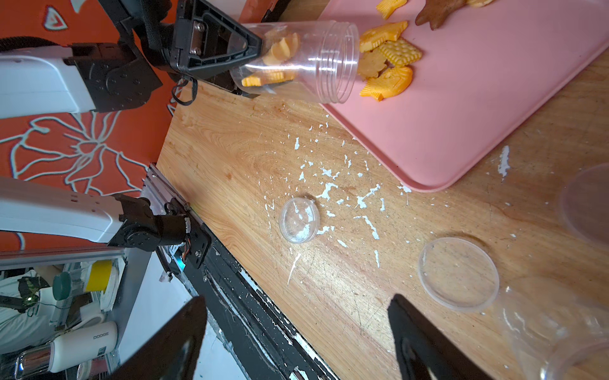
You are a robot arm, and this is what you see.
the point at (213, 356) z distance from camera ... 399 mm
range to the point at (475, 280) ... 208 mm
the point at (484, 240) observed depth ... 208 mm
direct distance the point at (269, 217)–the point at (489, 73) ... 330 mm
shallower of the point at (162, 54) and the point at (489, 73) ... the point at (489, 73)
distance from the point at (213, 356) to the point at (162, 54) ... 471 mm
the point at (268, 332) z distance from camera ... 341 mm
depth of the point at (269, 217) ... 369 mm
